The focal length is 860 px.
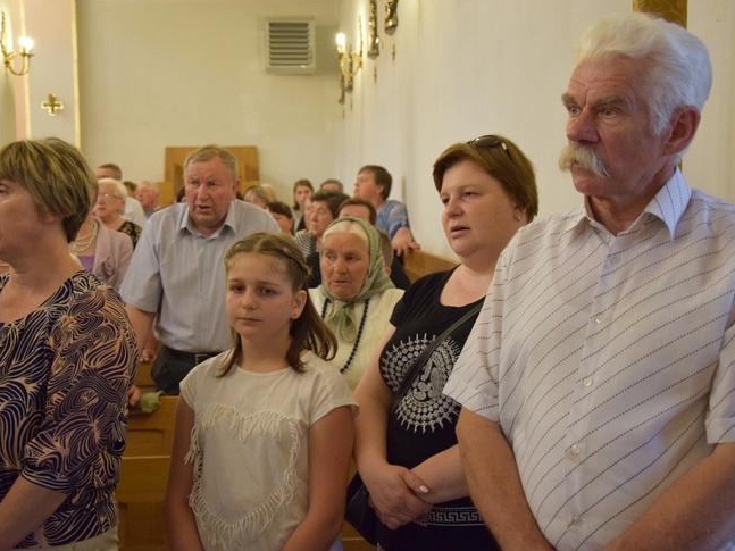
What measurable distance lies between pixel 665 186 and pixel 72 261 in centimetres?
128

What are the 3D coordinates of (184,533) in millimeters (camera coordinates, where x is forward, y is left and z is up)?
(2031, 435, -613)

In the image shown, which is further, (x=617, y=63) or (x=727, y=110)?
(x=727, y=110)

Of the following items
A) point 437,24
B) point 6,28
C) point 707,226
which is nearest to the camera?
point 707,226

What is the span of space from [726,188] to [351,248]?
4.53ft

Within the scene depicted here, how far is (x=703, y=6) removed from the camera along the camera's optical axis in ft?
6.79

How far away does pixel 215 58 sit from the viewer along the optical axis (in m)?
13.2

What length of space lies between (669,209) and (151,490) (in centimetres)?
171

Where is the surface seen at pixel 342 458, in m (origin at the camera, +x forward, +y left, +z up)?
(2.03, 0.06, -0.43)

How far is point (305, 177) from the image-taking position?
13334 mm

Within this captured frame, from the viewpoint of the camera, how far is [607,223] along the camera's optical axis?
5.18ft

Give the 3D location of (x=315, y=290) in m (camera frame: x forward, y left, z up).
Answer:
(3.23, 0.20, -0.06)

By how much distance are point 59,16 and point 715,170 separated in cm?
1262

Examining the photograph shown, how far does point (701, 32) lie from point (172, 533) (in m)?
1.75

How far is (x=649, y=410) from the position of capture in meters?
1.40

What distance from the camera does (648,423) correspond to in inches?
54.9

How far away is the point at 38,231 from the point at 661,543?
138 cm

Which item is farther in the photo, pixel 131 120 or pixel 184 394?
pixel 131 120

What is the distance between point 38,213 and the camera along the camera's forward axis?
1857 mm

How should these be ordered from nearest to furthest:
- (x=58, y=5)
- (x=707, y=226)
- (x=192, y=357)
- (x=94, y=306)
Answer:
(x=707, y=226) < (x=94, y=306) < (x=192, y=357) < (x=58, y=5)

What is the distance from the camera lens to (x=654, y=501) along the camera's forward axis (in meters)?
1.39

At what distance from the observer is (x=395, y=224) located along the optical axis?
6558 mm

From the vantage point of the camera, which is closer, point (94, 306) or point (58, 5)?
point (94, 306)
